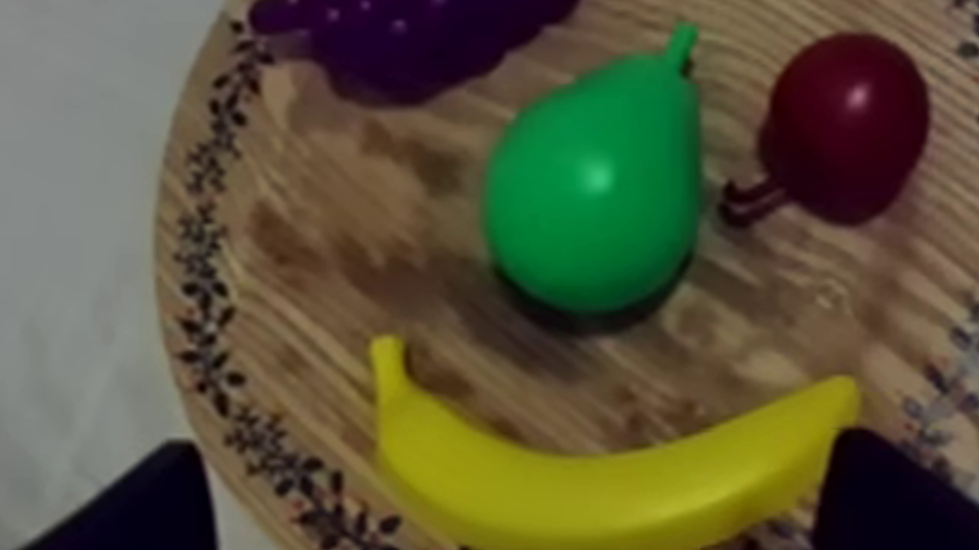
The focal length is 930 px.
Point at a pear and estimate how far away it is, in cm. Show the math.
Pixel: (589, 207)
Opposite edges: (591, 73), (591, 313)
Size in the image = 313 − 73 = 240 px
Physical size ≈ 7.0 cm
Distance = focal length × physical size / size in the image = 930 × 7.0 / 240 = 27.1 cm
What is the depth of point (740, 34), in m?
0.315
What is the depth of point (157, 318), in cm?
35.8
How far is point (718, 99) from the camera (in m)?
0.313
